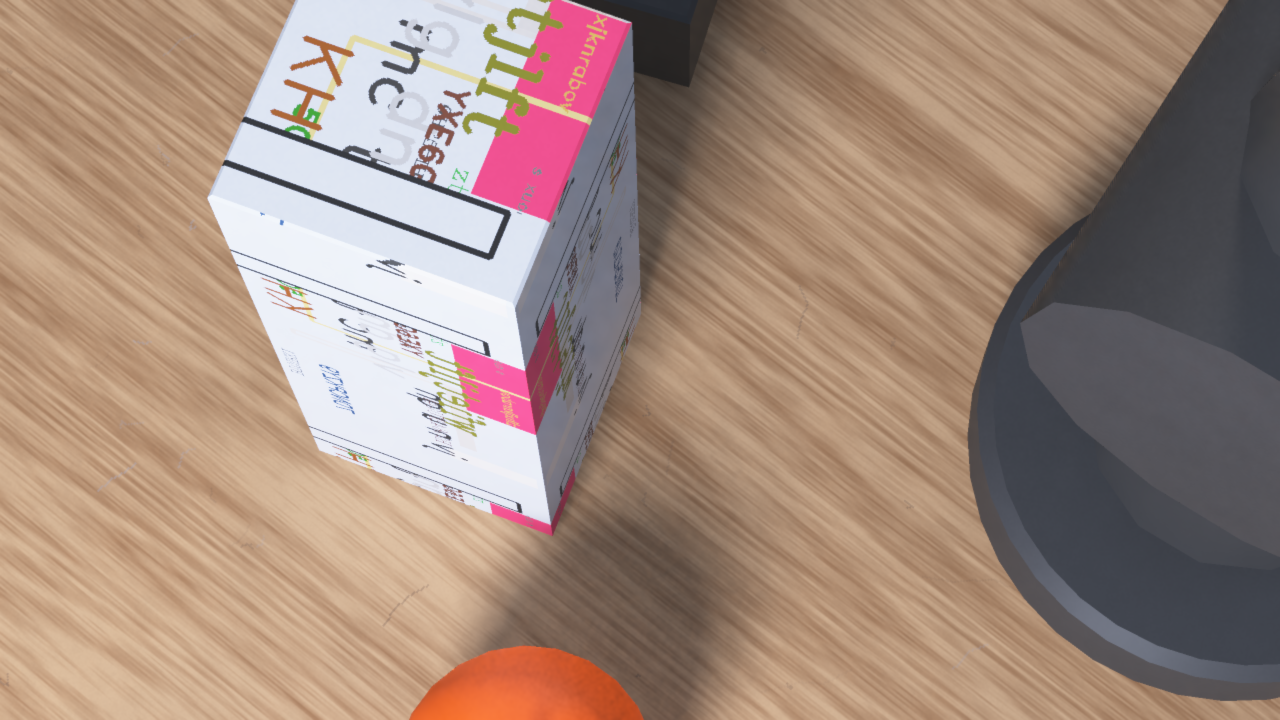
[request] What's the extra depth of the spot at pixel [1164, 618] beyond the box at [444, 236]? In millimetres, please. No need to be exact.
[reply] 153 millimetres
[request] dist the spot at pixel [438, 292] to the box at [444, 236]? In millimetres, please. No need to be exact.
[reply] 13 millimetres
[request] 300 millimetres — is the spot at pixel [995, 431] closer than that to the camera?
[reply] nope
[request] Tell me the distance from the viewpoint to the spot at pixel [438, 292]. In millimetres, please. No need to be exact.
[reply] 630 millimetres
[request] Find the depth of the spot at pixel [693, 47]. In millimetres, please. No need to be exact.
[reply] 838 millimetres
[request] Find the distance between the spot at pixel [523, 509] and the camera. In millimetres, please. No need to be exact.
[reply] 801 millimetres
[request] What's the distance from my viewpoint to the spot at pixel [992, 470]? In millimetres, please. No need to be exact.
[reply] 791 millimetres
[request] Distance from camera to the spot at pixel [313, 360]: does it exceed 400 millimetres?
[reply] yep
